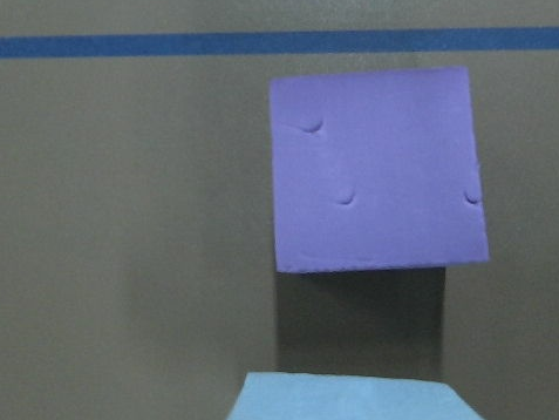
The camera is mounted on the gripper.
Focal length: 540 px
What depth does the camera see pixel (531, 86) at (centimeters)? Roughly is fine.

22 centimetres

How far away does pixel (89, 79) sit from the point where this was shot (centimeters)? Roughly is fine.

24 centimetres

How far back from the lens is pixel (157, 101) (centimeters)? Roughly is fine.

23 centimetres

Say the depth of pixel (336, 351). Give it in centimeters. Roughly is fine.

21 centimetres

